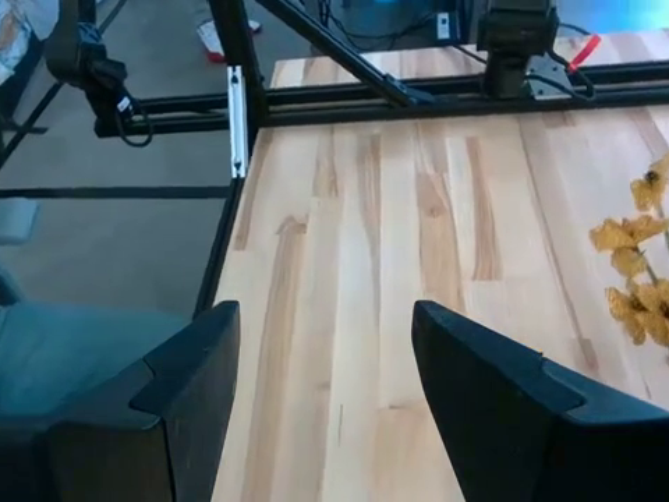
Operator: Is point (598, 264) at a shallower depth than point (0, 87)? True or false?
Robot: true
Operator: Less than 34 inches from the camera: is that where point (349, 350) is? True or false?
Robot: true
Operator: If you measured straight from point (0, 87) to point (598, 264) with a ruler, what would you get? Use inches.
Robot: 118.1 inches
Operator: distance camera point (475, 282)
Use inches.
Robot: 19.7 inches
Operator: Which is nearer in depth, point (573, 198) or point (45, 106)?
Robot: point (573, 198)
Operator: camera to point (601, 165) distance pls
Use inches.
Robot: 23.1 inches
